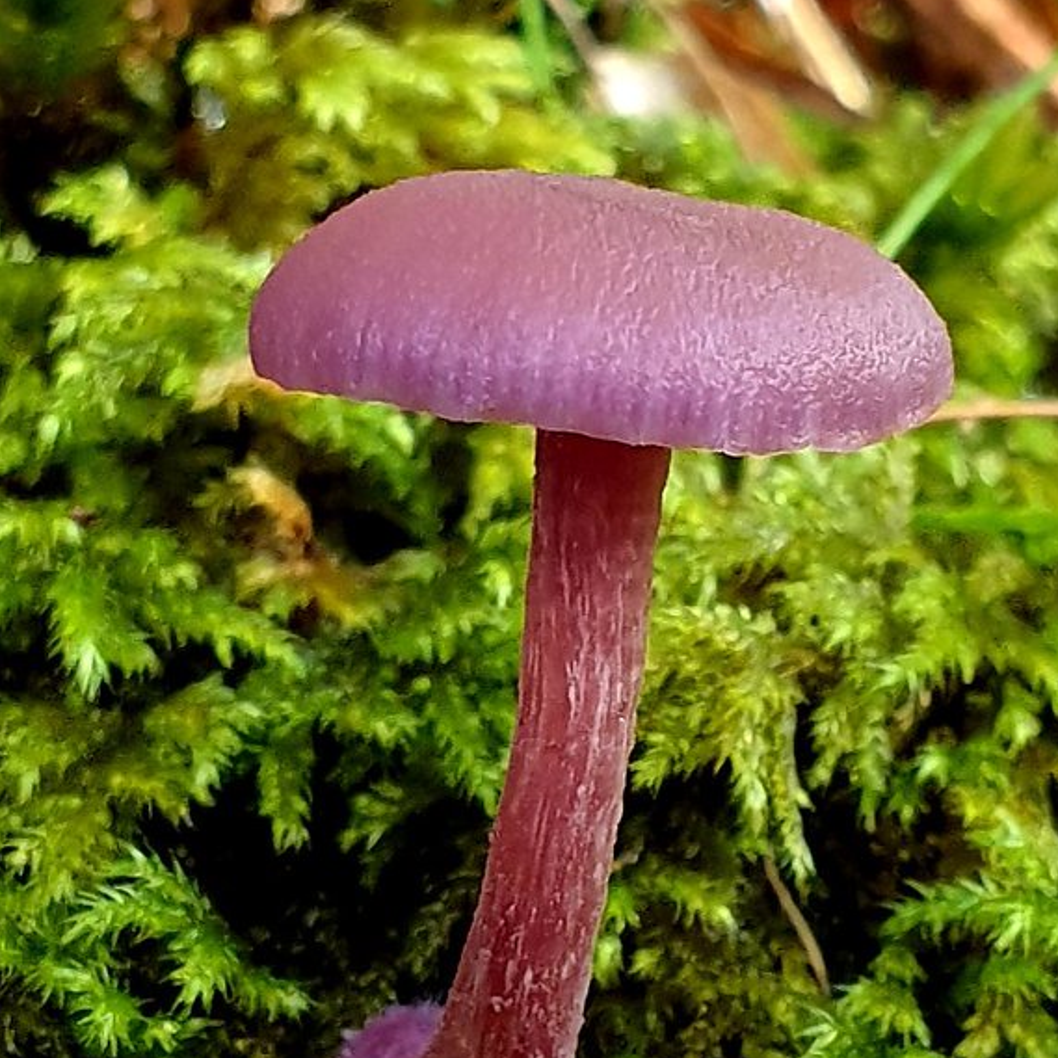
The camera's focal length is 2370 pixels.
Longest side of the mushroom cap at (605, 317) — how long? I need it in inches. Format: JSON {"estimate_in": 1}
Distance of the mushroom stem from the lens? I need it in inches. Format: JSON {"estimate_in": 4}
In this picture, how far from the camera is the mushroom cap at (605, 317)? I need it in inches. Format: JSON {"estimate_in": 3}
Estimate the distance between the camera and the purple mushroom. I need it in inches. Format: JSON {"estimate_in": 3}
